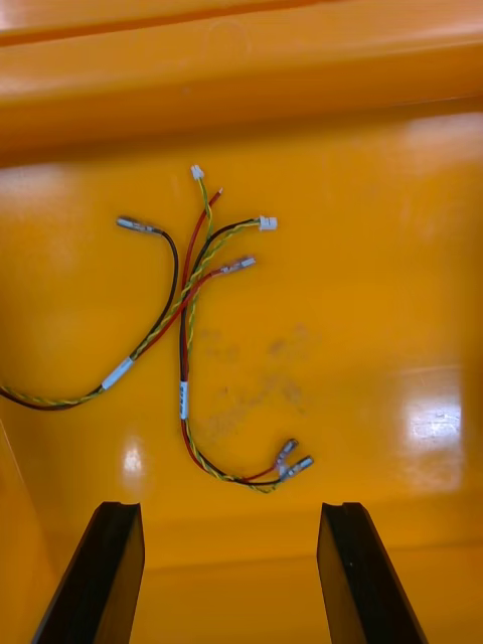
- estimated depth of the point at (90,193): 0.19 m
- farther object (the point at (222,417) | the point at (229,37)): The point at (222,417)
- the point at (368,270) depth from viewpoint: 0.20 m
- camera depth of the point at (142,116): 0.14 m
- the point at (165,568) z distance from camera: 0.27 m
